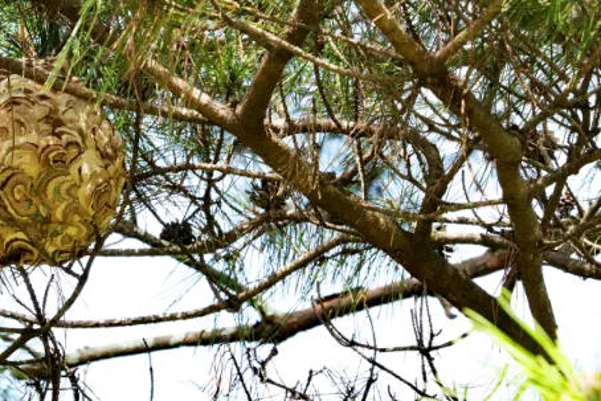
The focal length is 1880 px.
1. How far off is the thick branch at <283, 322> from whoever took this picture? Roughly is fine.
271 centimeters
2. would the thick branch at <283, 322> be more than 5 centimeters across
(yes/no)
no
